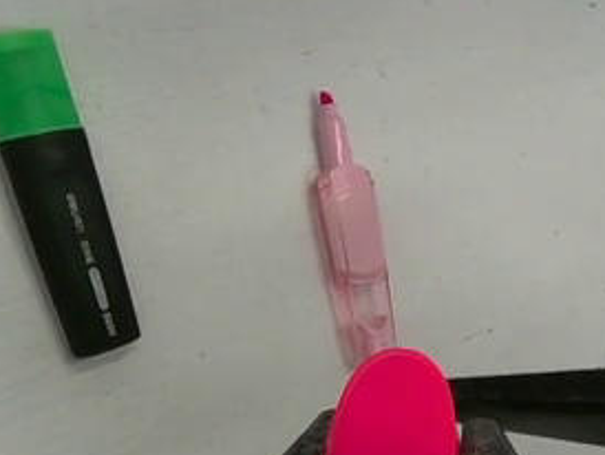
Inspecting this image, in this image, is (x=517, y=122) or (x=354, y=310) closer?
(x=354, y=310)

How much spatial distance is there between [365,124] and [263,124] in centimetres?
5.1

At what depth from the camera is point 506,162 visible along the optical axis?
434 millimetres

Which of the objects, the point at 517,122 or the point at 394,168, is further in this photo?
the point at 517,122

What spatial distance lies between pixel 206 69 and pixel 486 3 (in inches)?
6.44

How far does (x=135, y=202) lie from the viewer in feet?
1.070

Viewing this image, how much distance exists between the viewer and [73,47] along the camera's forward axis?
32.1cm

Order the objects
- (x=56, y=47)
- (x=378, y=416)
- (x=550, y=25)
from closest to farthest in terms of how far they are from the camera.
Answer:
(x=378, y=416), (x=56, y=47), (x=550, y=25)

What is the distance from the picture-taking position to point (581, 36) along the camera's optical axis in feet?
1.569

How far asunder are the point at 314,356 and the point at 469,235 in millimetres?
106

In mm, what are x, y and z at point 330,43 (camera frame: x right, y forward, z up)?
(13, 381, 77)

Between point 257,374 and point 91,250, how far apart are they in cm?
8.3

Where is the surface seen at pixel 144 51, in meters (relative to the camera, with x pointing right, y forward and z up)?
(-0.055, 0.335, 0.062)

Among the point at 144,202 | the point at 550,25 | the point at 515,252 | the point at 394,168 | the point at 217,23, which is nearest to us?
the point at 144,202

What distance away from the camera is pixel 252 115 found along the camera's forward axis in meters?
0.357

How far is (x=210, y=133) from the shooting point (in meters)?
0.345

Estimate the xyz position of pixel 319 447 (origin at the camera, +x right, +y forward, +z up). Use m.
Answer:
(0.002, 0.122, -0.031)

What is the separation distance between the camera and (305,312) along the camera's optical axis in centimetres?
35.9

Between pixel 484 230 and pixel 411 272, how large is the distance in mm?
52

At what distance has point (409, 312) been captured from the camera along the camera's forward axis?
39.0cm

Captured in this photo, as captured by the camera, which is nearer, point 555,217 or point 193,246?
point 193,246

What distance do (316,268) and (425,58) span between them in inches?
4.63

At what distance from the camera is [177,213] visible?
33.4 centimetres
